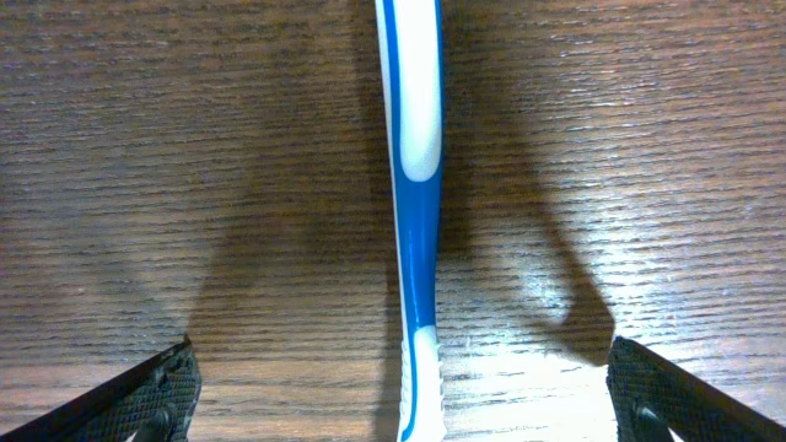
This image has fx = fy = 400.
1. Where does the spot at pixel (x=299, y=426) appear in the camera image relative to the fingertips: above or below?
The spot at pixel (x=299, y=426) appears below the fingertips in the camera image.
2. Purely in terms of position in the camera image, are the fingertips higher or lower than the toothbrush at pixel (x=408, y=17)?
The fingertips are lower in the camera image.
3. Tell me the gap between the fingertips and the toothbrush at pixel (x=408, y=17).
It measures 7.4 centimetres.
